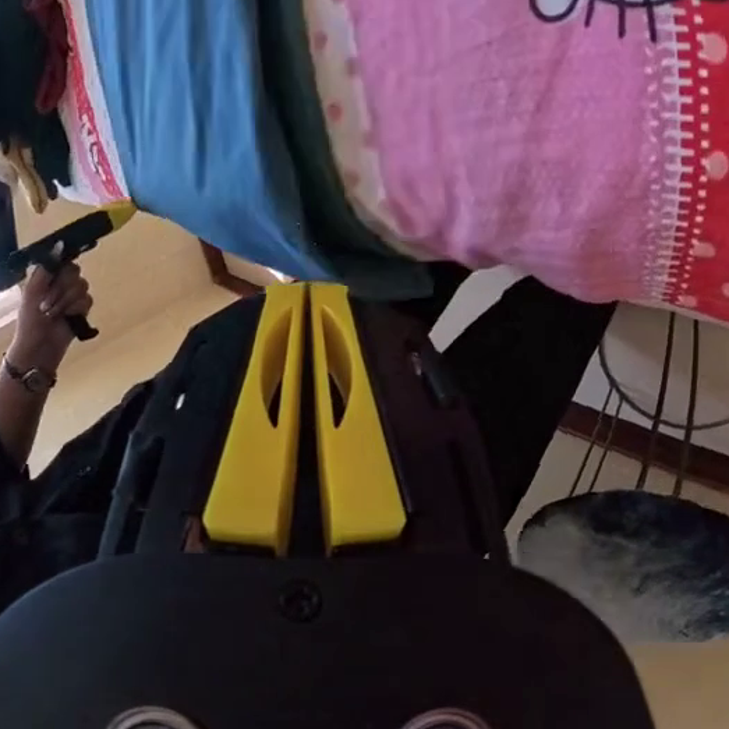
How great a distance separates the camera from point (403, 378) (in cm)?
9.0

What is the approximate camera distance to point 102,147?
1.205 feet

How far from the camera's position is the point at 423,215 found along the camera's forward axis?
15.9 cm

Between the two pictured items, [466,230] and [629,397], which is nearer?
[466,230]

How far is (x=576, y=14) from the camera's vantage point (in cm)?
7.4

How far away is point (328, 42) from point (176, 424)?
153 mm

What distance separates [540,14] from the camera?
79mm

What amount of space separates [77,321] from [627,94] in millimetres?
478

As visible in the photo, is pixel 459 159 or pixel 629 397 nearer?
pixel 459 159

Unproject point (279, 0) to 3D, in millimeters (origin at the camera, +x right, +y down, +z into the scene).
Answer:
(-30, -153, 117)

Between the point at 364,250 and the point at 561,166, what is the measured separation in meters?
0.118

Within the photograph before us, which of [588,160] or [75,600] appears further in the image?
[588,160]

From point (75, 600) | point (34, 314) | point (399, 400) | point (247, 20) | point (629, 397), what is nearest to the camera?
point (75, 600)

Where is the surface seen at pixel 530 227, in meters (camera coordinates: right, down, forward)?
(0.063, -0.048, 0.133)

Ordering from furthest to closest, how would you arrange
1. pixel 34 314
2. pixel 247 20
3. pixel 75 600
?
pixel 34 314 → pixel 247 20 → pixel 75 600

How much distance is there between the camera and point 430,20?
0.320 ft

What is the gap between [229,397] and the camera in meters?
0.080

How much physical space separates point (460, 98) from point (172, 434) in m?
0.132

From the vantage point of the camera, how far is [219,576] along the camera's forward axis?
5.0cm

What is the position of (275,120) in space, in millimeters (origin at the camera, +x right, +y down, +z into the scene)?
(-40, -116, 160)

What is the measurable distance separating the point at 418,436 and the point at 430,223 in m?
0.111

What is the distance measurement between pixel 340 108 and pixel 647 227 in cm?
12.8

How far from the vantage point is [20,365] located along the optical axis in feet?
1.046
